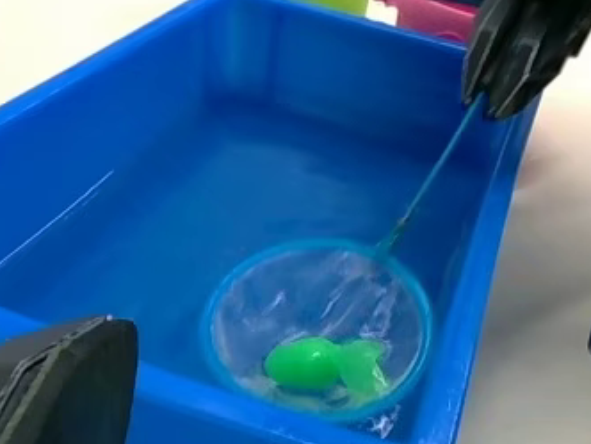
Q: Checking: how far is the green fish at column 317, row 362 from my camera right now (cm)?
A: Close to 21.8 centimetres.
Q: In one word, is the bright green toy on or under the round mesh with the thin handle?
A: On
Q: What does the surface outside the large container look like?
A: It is a plain, pale, off-white surface.
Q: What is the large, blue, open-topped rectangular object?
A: It is a plastic bin.
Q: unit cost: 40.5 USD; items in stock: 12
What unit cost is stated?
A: 40.5 USD
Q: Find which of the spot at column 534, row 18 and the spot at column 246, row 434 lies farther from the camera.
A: That would be the spot at column 534, row 18.
